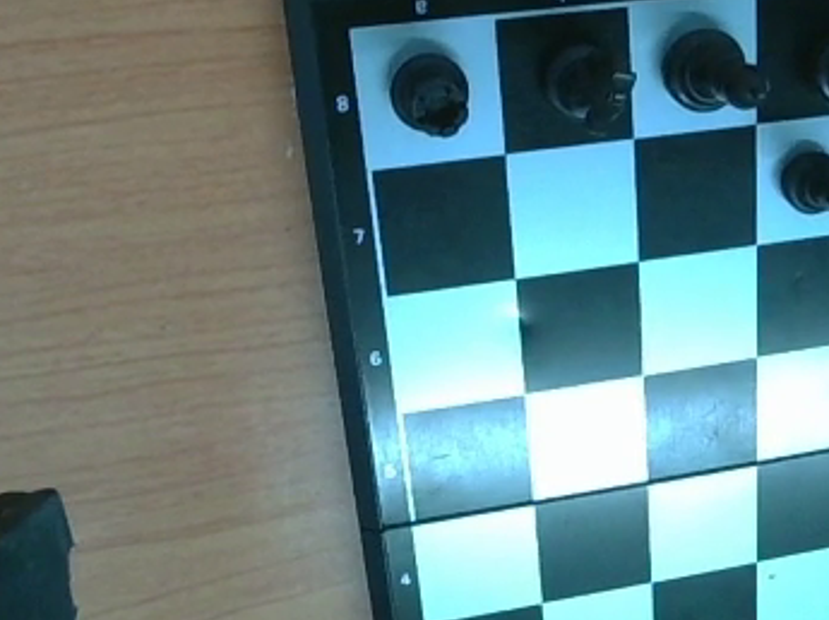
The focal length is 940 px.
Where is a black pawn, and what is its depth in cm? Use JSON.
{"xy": [813, 183], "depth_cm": 23.0}
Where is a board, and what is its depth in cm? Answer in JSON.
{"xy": [669, 416], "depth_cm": 25.0}
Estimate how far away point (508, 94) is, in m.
0.219
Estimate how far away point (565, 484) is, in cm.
25.1
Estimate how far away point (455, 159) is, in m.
0.221
